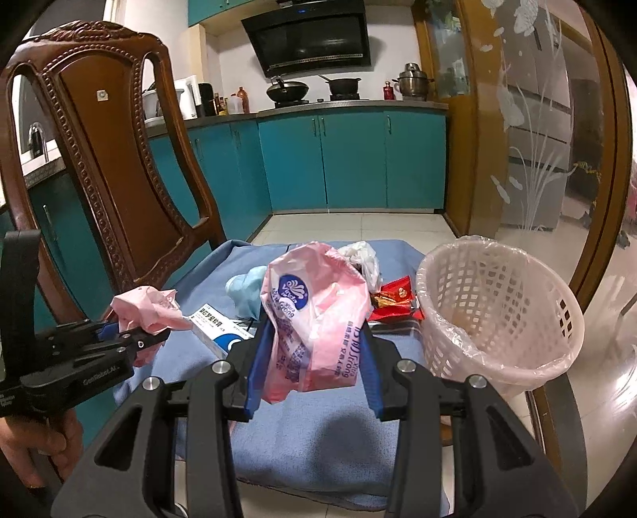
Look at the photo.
Operator: The pale lined basket seen at 498,315 is how far from the camera?
Robot: roughly 378 millimetres
Operator: How much farther off is point 512,279 than the pink Vinda tissue bag seen at 319,315?
Robot: roughly 236 millimetres
Operator: distance from camera to point 308,110?
Robot: roughly 1384 millimetres
Operator: Judging from the image, how far is the pale lined basket seen at 498,315 from the pink Vinda tissue bag seen at 319,315?
Robot: roughly 460 millimetres
